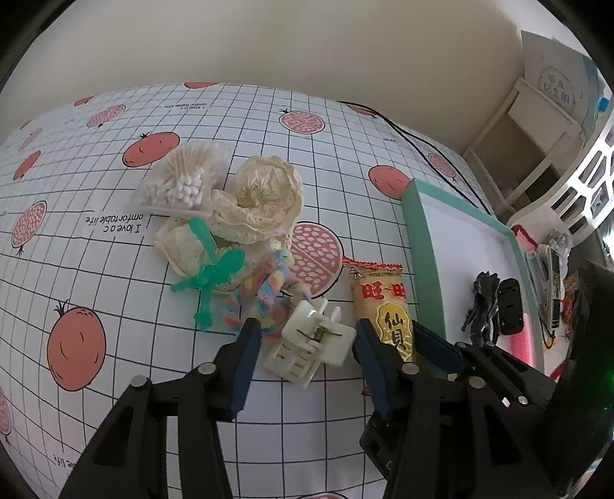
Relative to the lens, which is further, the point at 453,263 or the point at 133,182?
the point at 453,263

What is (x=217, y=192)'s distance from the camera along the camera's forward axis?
6.27 inches

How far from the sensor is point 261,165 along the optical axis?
0.164 m

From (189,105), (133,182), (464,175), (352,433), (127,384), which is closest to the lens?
(127,384)

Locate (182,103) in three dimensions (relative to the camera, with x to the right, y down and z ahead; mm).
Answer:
(-180, -235, 251)

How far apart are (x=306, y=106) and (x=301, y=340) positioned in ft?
1.148

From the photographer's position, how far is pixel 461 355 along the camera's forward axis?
11.9 cm

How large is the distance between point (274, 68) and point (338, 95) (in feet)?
0.476

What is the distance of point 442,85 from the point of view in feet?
1.108

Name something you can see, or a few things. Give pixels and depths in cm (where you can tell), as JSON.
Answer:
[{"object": "black cable", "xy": [418, 138]}, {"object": "pastel twisted rope", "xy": [265, 292]}, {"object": "packet", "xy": [384, 307], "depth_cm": 15.2}]

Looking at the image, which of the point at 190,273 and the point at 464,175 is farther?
the point at 464,175

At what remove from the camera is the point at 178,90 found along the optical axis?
0.269 metres

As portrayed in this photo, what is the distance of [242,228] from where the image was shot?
5.52 inches

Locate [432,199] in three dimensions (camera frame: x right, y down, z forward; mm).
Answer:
(154, -79, 250)

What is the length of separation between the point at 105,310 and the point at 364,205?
0.249m

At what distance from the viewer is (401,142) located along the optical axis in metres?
0.335

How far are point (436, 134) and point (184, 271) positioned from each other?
60.7cm

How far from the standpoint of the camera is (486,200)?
351 mm
